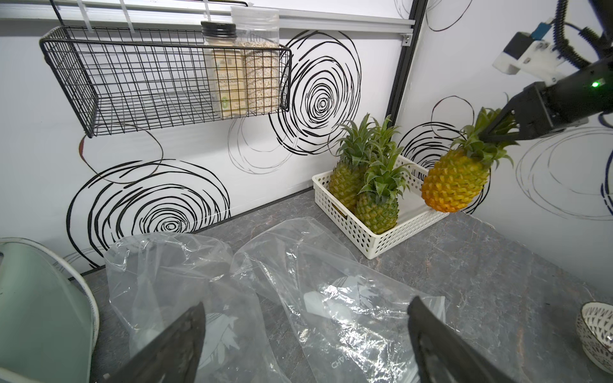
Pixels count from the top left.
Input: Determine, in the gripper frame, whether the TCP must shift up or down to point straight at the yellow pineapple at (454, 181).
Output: down
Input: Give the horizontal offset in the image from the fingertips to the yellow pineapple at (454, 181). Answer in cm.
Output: right by 29.5 centimeters
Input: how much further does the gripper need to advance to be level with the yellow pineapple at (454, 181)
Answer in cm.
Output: around 32.4 centimeters
